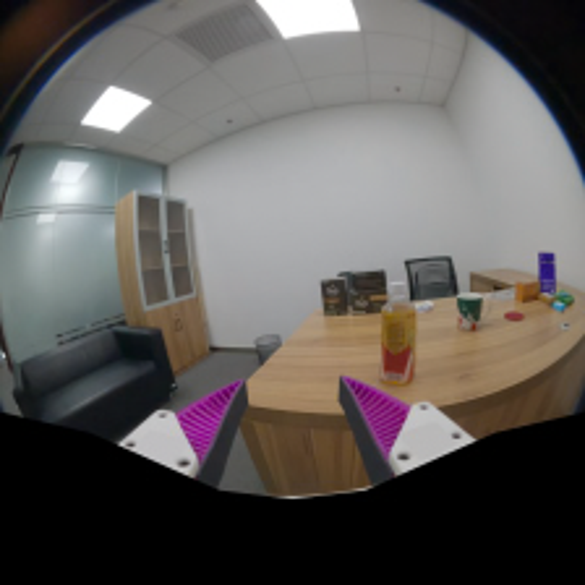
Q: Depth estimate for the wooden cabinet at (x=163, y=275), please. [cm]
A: about 189.7 cm
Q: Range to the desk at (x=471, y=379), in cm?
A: about 29.3 cm
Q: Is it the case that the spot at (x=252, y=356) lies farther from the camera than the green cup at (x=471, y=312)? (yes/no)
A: yes
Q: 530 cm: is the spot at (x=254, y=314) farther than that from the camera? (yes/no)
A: no
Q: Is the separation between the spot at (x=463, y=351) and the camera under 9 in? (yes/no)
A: no
